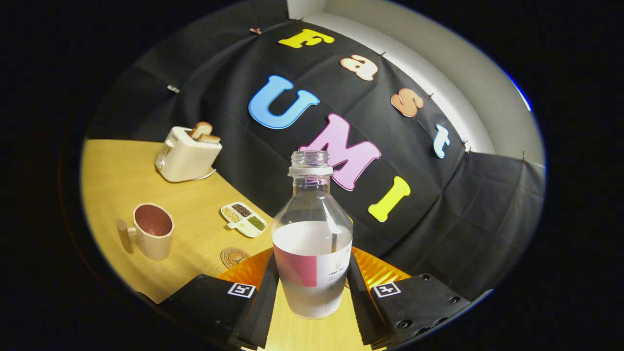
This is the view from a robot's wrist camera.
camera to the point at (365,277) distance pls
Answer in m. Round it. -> 0.09
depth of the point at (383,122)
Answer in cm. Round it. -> 77
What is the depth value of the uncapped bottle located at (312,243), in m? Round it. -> 0.09
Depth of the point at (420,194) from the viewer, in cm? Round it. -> 86
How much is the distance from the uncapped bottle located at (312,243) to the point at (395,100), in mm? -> 1028
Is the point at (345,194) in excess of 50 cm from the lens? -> Yes.
